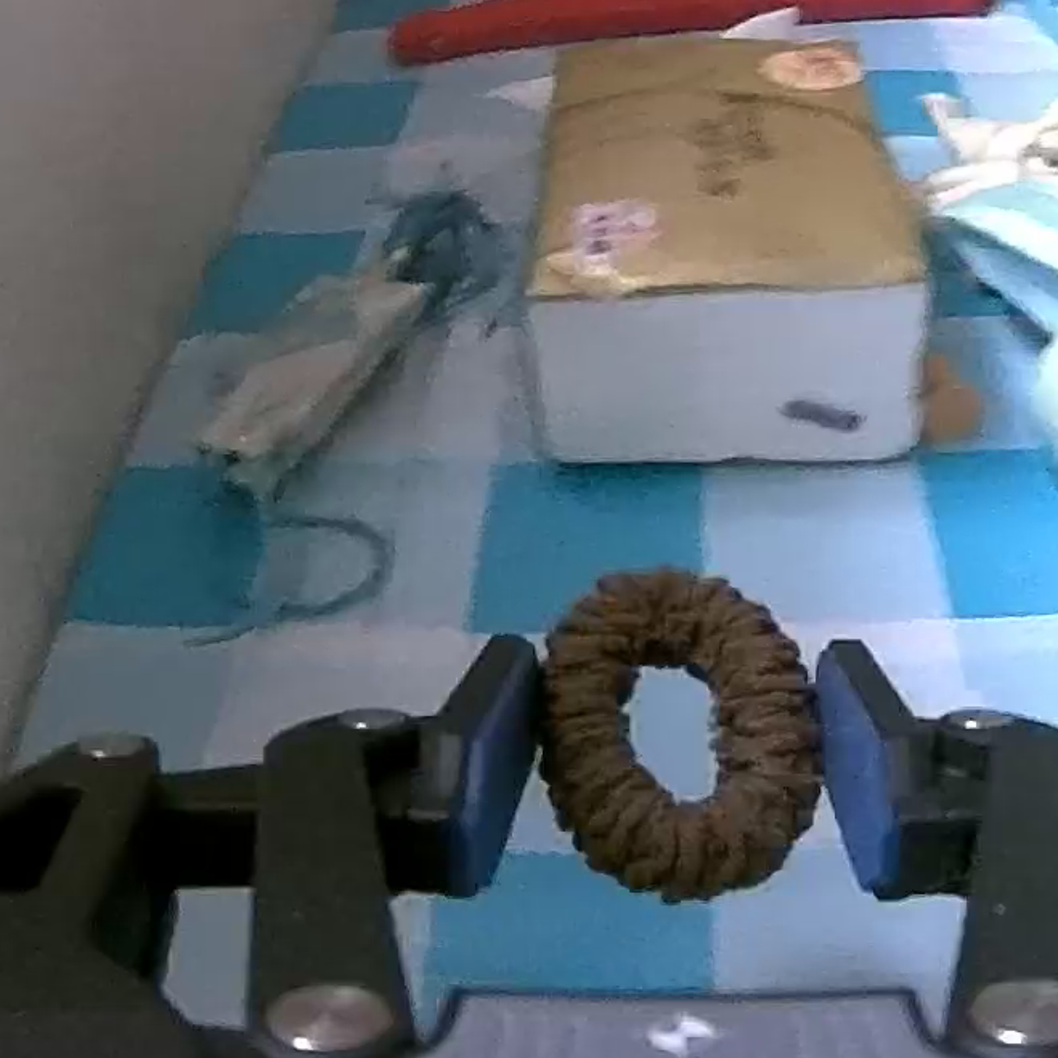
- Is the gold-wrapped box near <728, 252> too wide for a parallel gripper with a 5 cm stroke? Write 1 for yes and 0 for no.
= 1
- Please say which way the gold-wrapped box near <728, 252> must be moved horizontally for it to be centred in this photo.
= left
